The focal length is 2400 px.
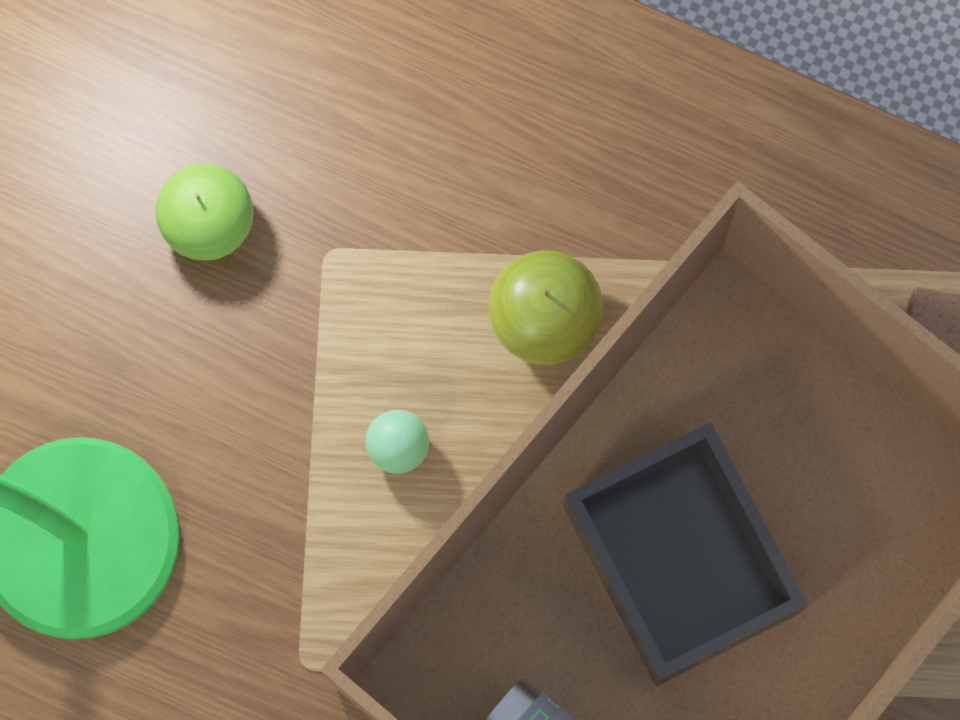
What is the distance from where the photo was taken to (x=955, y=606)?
1.371 metres

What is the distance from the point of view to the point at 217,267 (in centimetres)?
154.7

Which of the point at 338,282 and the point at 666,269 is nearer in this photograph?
the point at 666,269

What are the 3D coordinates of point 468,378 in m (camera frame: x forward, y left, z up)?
(1.527, 0.007, -0.012)

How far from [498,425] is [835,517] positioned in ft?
0.720

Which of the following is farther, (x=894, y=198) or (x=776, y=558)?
(x=894, y=198)

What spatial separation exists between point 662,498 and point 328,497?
0.690 ft

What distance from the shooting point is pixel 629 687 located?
148.0cm

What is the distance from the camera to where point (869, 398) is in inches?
59.75

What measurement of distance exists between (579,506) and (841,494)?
0.173m

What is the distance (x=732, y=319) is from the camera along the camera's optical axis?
5.021 feet

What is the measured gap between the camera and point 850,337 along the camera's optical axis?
1502 mm

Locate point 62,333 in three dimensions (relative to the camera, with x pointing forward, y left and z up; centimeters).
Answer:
(153.9, 26.8, 1.7)

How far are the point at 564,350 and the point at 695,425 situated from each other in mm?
102

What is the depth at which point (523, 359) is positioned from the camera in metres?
1.497

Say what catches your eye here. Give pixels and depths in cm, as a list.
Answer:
- tray [684,554]: 149.4 cm

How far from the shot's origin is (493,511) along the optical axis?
4.842ft
